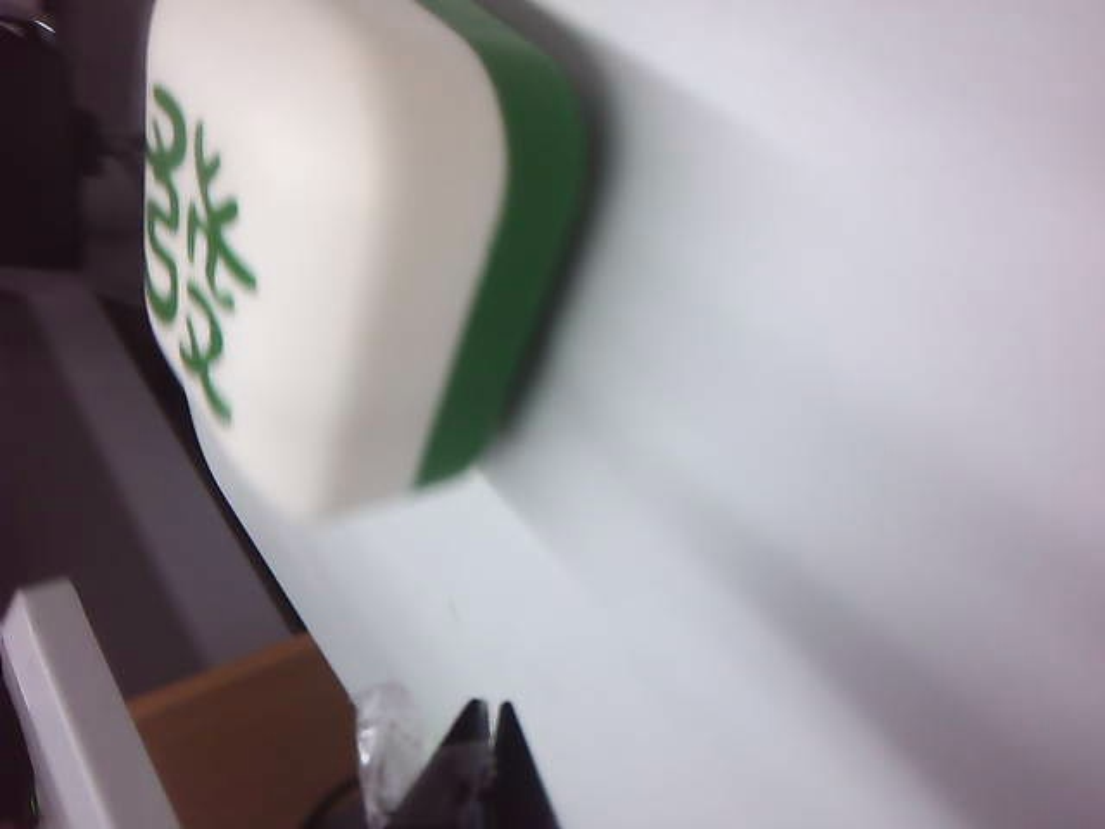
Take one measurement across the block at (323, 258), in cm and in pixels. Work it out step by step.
Actual span ≈ 8.8 cm
Endpoints: (145, 258), (568, 258)
Span in the image = 568 - 145 = 423 px
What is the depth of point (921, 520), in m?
0.12
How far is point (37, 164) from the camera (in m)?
1.66
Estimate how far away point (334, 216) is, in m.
0.12
